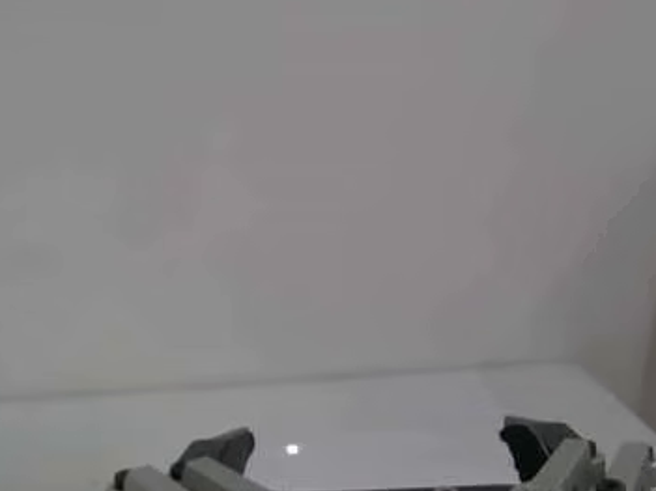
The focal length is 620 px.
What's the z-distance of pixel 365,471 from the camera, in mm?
411 mm
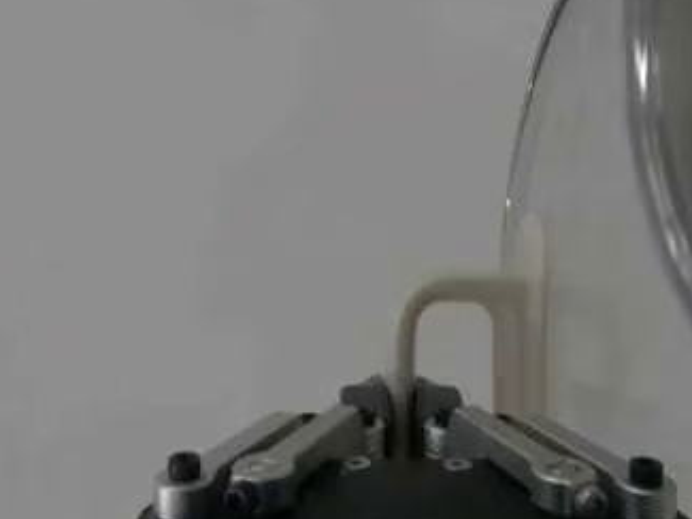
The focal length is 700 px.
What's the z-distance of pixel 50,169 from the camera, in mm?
538 mm
